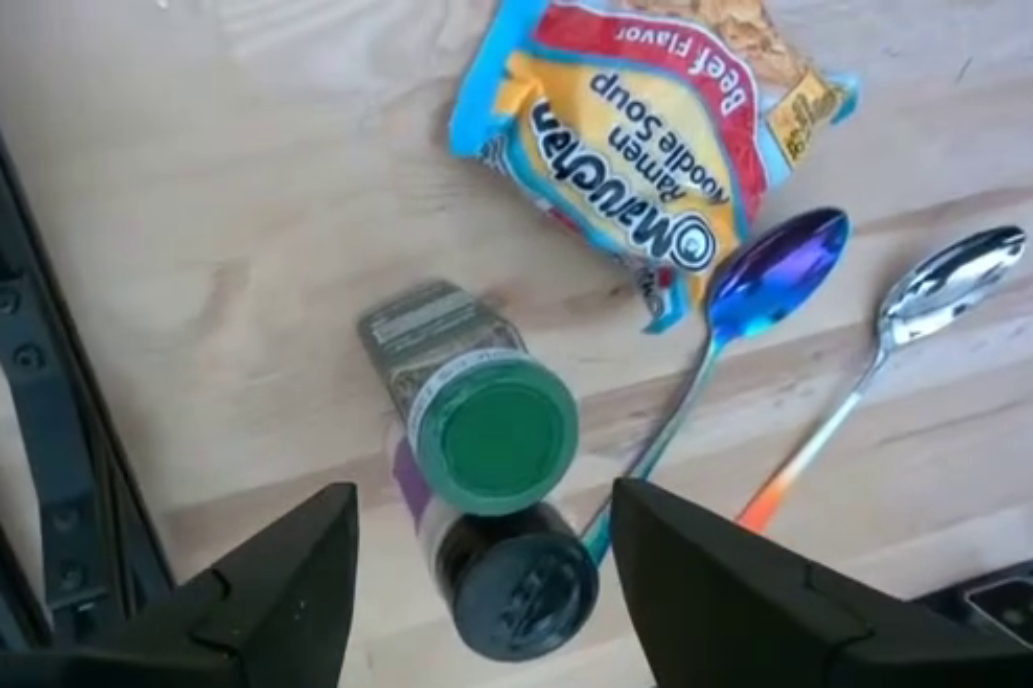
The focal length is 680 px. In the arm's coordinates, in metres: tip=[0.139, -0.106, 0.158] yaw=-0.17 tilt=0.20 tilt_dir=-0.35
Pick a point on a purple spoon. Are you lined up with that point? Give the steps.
Purple spoon: pixel (772, 274)
Going straight down, the gripper lands at: (358, 272)
Gap right in the picture ≈ 0.165 m
Gap up in the picture ≈ -0.005 m
Picture right, in the arm's axes = (cos(yaw), sin(yaw)) = (cos(-0.17), sin(-0.17)) = (0.986, -0.169)
Picture up, in the arm's axes = (-sin(yaw), cos(yaw)) = (0.169, 0.986)
Move = gap right · picture right + gap up · picture up = 0.165 · (0.986, -0.169) + (-0.005) · (0.169, 0.986) = (0.162, -0.033) m
Target = tip + move = (0.139, -0.106) + (0.162, -0.033) = (0.301, -0.139) m
Distance to move = √(0.162² + (-0.033)²) = 0.165 m
Lined up (within 0.02 m)? 0.165 ≥ 0.02, so no
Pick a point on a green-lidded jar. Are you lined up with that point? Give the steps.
Green-lidded jar: pixel (484, 400)
Going straight down, the gripper lands at: (358, 272)
Gap right in the picture ≈ 0.019 m
Gap up in the picture ≈ -0.011 m
Picture right, in the arm's axes = (cos(yaw), sin(yaw)) = (cos(-0.17), sin(-0.17)) = (0.986, -0.169)
Picture up, in the arm's axes = (-sin(yaw), cos(yaw)) = (0.169, 0.986)
Move = gap right · picture right + gap up · picture up = 0.019 · (0.986, -0.169) + (-0.011) · (0.169, 0.986) = (0.017, -0.014) m
Target = tip + move = (0.139, -0.106) + (0.017, -0.014) = (0.156, -0.120) m
Distance to move = √(0.017² + (-0.014)²) = 0.022 m
Lined up (within 0.02 m)? 0.022 ≥ 0.02, so no
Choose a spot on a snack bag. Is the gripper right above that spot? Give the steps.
Snack bag: pixel (647, 105)
Going straight down, the gripper lands at: (358, 272)
Gap right in the picture ≈ 0.090 m
Gap up in the picture ≈ 0.059 m
Picture right, in the arm's axes = (cos(yaw), sin(yaw)) = (cos(-0.17), sin(-0.17)) = (0.986, -0.169)
Picture up, in the arm's axes = (-sin(yaw), cos(yaw)) = (0.169, 0.986)
Move = gap right · picture right + gap up · picture up = 0.090 · (0.986, -0.169) + 0.059 · (0.169, 0.986) = (0.099, 0.043) m
Target = tip + move = (0.139, -0.106) + (0.099, 0.043) = (0.238, -0.063) m
Distance to move = √(0.099² + 0.043²) = 0.108 m
Lined up (within 0.02 m)? 0.108 ≥ 0.02, so no
